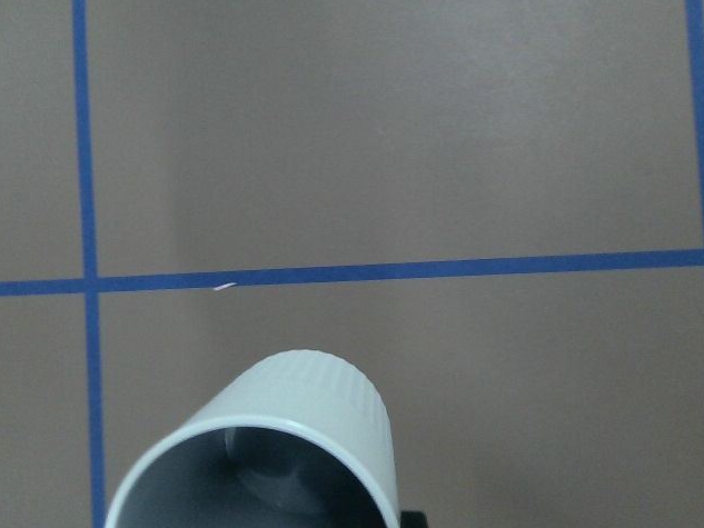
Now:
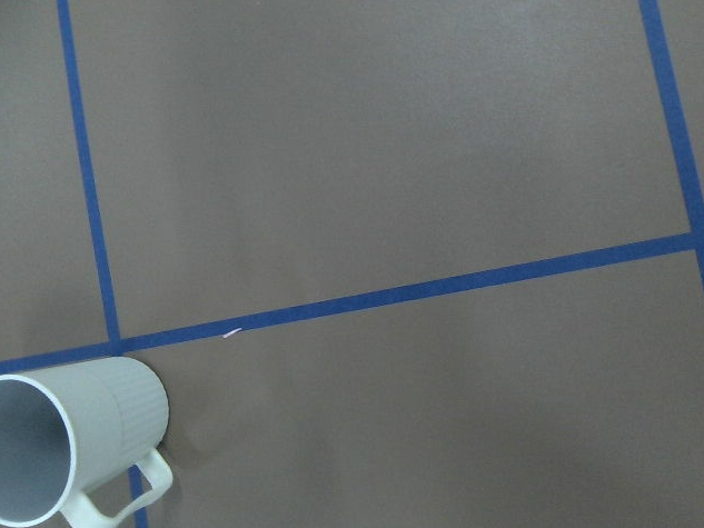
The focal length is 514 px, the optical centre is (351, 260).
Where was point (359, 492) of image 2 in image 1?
hidden
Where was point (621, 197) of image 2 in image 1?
[675, 195]
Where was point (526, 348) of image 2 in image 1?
[562, 336]
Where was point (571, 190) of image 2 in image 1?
[627, 182]
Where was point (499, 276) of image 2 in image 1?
[545, 259]
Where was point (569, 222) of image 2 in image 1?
[622, 214]
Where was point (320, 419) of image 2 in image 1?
hidden
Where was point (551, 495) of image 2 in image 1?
[567, 484]
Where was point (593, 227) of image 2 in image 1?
[644, 222]
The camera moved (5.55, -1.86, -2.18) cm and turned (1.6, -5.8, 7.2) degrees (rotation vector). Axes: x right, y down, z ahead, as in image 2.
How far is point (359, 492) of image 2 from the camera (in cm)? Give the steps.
Match in image 1: hidden, so can't triangulate
Depth by eye ≈ 33.5 cm
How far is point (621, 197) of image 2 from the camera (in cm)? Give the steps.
Match in image 1: (675, 195)
Lens distortion: small
Corrected for the turn = (675, 195) rotated by (-1.6, 5.8, -7.2) degrees = (740, 159)
Parallax in x = 740 - 621 = 119 px
Pixels from centre = 740 - 351 = 389 px
Depth = (focal length * move right - pixels from centre * move ahead) / parallax = (514 * 5.55 - 389 * (-2.18)) / 119 = (2852.7 - (-848.02)) / 119 = 3700.72 / 119 = 31.1 cm
